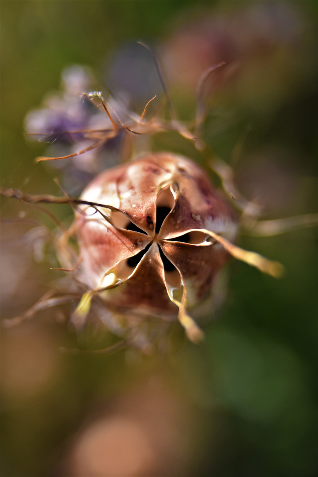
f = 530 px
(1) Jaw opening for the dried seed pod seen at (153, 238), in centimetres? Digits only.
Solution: 2.0
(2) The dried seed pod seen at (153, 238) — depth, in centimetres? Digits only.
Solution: 6.1
